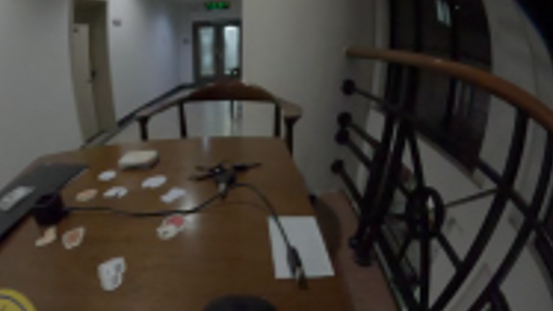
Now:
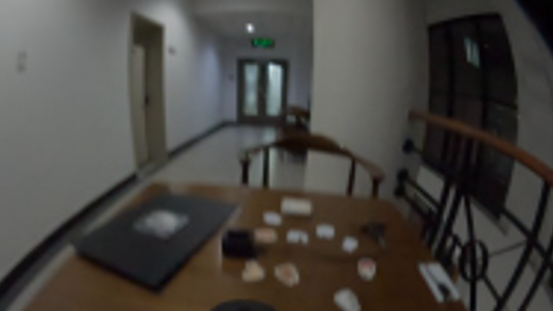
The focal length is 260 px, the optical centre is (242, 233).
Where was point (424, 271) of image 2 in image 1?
[273, 228]
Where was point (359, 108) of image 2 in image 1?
[287, 51]
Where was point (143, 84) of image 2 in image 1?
[89, 59]
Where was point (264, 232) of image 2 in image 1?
[86, 192]
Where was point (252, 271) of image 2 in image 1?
[47, 236]
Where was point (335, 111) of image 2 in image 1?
[263, 57]
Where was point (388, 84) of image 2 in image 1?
[320, 24]
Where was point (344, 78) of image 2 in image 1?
[271, 23]
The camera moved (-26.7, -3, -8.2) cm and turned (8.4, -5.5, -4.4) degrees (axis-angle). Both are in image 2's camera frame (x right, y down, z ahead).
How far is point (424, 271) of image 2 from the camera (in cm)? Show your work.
In image 1: (273, 228)
Lens distortion: too large to triangulate
Depth ≈ 38.7 cm
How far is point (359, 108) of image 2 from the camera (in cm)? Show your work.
In image 1: (287, 51)
Lens distortion: too large to triangulate
Depth ≈ 127.1 cm
